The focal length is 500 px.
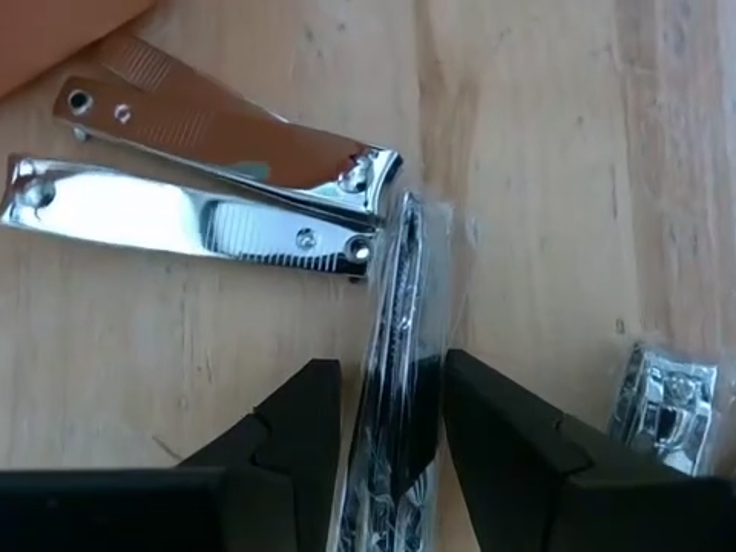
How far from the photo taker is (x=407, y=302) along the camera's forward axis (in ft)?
0.330

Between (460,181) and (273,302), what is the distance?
0.159 ft

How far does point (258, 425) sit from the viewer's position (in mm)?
70

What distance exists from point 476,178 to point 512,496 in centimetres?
6.6

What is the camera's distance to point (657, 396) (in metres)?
0.099

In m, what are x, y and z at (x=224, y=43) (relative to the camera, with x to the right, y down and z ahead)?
(-0.033, -0.054, 0.114)

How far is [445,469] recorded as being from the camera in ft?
0.339

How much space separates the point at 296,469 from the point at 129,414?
6.0 cm

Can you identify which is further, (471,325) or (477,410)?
(471,325)

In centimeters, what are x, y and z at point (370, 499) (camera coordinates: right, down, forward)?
(0.0, 4.4, 9.7)

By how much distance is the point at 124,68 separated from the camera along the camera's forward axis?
10.6 centimetres

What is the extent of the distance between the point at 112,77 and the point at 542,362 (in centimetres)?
11.2

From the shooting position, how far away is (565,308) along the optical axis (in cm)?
10.8

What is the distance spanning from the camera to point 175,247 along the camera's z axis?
0.100 meters

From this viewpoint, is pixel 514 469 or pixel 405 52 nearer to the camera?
pixel 514 469

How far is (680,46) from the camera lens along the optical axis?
0.114 metres

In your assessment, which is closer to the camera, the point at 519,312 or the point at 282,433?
the point at 282,433
